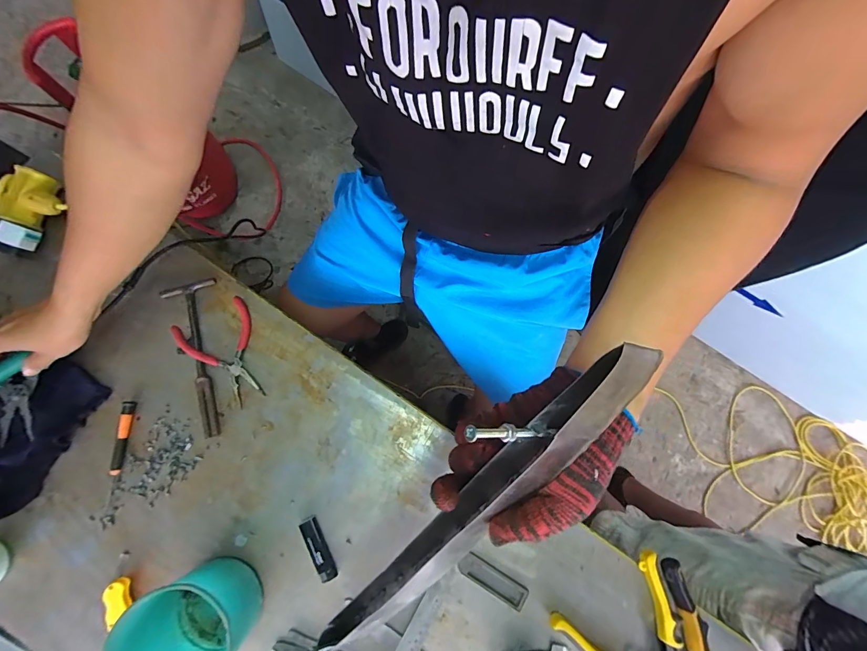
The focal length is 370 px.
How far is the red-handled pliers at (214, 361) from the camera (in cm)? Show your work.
Edges: (171, 326), (264, 393)
Real span across the view ≈ 16.2 cm
Apparent span = √((264 - 171)² + (393 - 326)²) = 115 px
Depth = focal length · real span / apparent span = 370 · 16.2 / 115 = 52.1 cm
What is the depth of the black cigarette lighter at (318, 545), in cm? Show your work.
Edges: (305, 519), (331, 580)
Real span across the view ≈ 8.7 cm
Apparent span = √((331 - 305)² + (580 - 519)²) = 66 px
Depth = focal length · real span / apparent span = 370 · 8.7 / 66 = 48.8 cm
